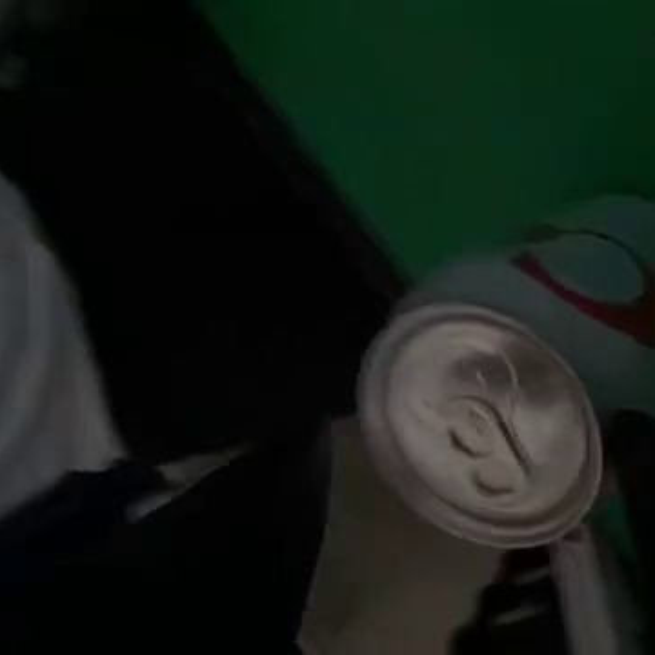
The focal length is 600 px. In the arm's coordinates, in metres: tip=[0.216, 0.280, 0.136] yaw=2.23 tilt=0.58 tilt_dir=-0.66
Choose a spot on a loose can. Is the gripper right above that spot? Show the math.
Loose can: at (486, 428)
Spot straight below the gripper: (482, 408)
Error right in the image ≈ 0.001 m
Error up in the image ≈ -0.003 m
Image right, in the arm's axes = (cos(yaw), sin(yaw)) = (cos(2.23), sin(2.23)) = (-0.612, 0.790)
Image up, in the arm's axes = (-sin(yaw), cos(yaw)) = (-0.790, -0.612)
Move = error right * image right + error up * image up = 0.001 * (-0.612, 0.790) + (-0.003) * (-0.790, -0.612) = (0.002, 0.003) m
Target = tip + move = (0.216, 0.280) + (0.002, 0.003) = (0.218, 0.283) m
Length of the move = sqrt(0.002^2 + 0.003^2) = 0.004 m
Lined up (within 0.02 m)? 0.004 < 0.02, so yes
